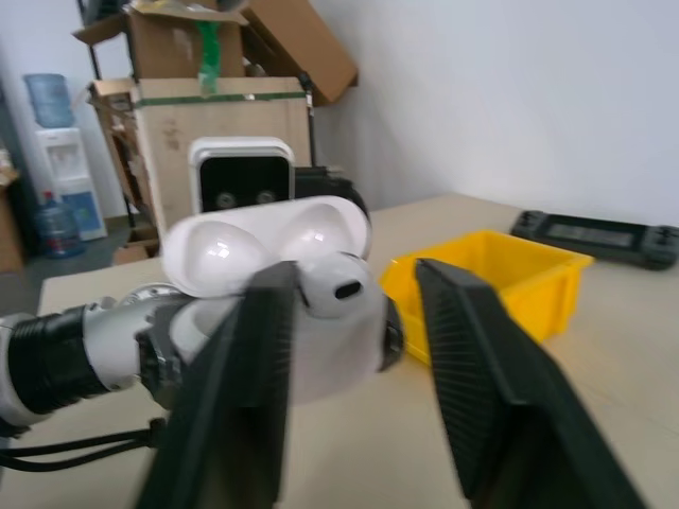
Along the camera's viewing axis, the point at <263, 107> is 110 cm out.
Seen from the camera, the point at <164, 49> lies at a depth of 97 cm.
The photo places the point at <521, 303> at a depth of 34 cm.
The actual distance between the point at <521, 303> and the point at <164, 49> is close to 98 cm.
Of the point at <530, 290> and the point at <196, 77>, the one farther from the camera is the point at <196, 77>.
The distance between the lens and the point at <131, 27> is 93 cm.
